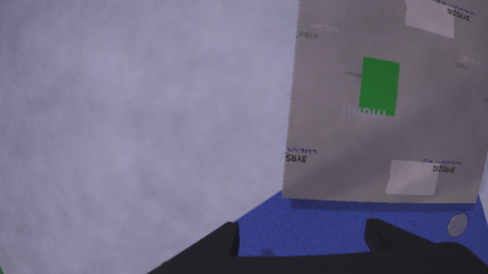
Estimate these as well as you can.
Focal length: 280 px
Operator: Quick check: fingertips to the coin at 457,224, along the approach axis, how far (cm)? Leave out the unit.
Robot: 2.7
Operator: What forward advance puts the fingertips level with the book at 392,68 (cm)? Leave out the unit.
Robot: 1.9
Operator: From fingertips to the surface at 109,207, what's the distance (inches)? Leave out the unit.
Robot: 5.6
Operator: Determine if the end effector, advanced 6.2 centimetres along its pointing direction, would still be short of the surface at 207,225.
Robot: No.
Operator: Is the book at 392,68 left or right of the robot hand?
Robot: right
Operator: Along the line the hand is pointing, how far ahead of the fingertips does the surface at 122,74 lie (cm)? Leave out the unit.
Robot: 2.6
